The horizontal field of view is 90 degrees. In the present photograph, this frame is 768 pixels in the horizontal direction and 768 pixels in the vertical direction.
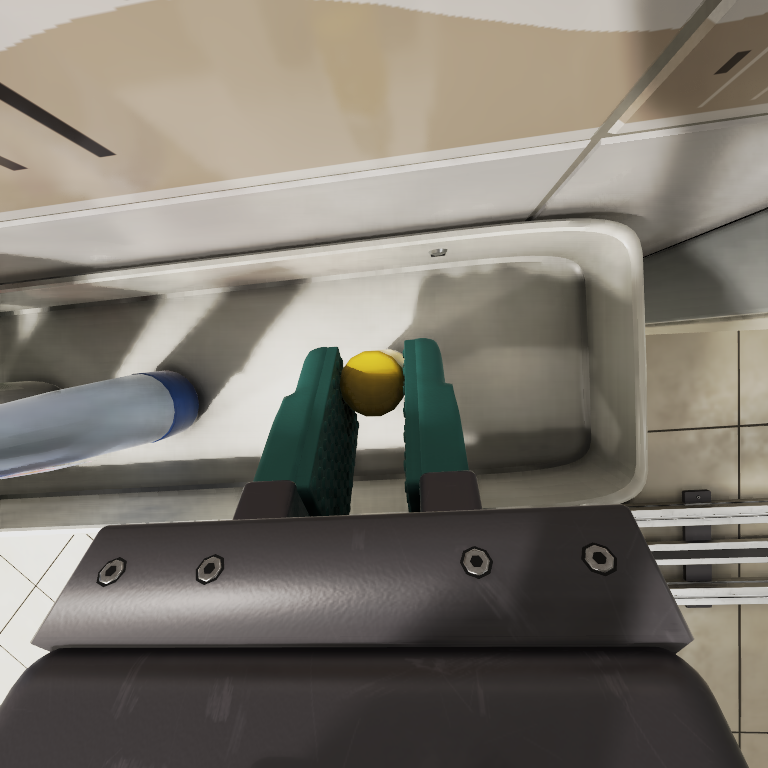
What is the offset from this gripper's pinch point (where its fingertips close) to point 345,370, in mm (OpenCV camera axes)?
(-10, -5, -17)

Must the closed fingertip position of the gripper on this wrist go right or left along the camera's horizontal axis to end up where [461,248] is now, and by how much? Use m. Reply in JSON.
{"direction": "right", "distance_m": 0.033}

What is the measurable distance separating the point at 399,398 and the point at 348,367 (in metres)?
0.02

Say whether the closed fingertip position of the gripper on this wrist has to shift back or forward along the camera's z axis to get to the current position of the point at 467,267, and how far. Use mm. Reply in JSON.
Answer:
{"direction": "forward", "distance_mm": 47}

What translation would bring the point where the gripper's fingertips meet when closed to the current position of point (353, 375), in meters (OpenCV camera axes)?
(-0.007, -0.004, -0.017)

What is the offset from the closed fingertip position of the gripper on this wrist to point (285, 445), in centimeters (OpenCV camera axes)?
(-2.2, 1.3, -4.1)

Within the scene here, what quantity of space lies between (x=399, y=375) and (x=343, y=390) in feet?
0.06

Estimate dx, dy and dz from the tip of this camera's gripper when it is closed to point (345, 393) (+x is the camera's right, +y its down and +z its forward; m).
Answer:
(-0.010, 0.002, -0.016)

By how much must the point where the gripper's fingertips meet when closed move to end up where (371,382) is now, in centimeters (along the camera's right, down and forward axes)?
(-0.2, -0.1, -1.7)

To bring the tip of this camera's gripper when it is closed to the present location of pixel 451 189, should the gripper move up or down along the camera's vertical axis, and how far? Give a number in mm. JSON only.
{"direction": "up", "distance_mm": 56}

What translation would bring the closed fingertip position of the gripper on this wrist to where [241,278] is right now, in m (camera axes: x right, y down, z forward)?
(-0.063, -0.049, 0.041)

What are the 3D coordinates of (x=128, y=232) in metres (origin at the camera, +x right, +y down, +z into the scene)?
(-0.080, -0.048, 0.120)

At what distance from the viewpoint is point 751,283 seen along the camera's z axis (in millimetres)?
162

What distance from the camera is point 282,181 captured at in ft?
0.31

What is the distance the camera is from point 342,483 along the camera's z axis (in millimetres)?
111

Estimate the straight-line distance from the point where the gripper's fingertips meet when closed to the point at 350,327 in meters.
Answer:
0.06

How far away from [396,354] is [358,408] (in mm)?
30

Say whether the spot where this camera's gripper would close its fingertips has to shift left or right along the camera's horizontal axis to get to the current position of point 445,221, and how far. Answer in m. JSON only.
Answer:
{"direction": "right", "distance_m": 0.024}

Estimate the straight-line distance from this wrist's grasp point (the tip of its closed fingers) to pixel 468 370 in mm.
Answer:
67

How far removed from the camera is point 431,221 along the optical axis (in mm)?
135
